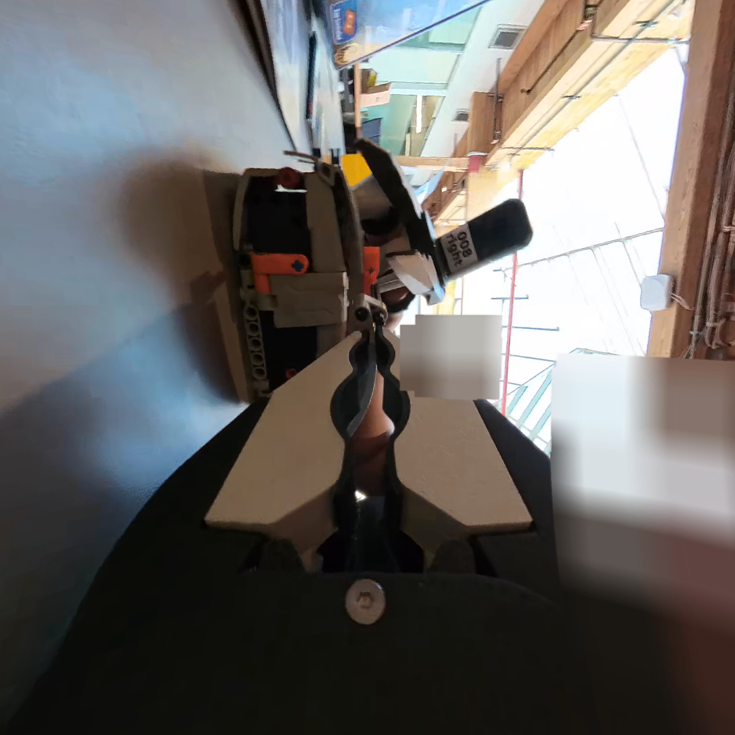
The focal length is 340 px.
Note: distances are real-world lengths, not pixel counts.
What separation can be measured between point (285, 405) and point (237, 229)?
83 millimetres

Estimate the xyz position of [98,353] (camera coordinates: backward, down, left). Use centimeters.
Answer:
(-7.4, -0.3, 5.6)

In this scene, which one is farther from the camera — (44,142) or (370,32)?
(370,32)

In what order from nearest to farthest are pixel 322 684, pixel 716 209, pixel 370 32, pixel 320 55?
pixel 322 684 < pixel 370 32 < pixel 320 55 < pixel 716 209

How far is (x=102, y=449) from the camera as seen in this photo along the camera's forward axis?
75mm

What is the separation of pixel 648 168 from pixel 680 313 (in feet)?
10.338

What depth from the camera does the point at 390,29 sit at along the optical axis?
0.368 m

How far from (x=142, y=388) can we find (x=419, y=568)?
11.62 inches

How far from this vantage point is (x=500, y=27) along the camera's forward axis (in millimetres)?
4780

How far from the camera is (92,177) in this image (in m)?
0.071

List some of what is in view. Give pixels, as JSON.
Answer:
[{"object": "thin curved grey panel", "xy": [362, 389]}]

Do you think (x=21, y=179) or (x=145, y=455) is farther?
(x=145, y=455)

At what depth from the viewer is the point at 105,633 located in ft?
0.171

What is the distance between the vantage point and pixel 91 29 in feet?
0.231

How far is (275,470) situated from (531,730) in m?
0.056

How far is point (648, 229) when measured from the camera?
4347mm

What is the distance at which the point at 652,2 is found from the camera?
296.7 centimetres

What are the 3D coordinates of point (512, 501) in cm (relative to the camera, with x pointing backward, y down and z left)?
(-6.8, 2.7, -2.9)
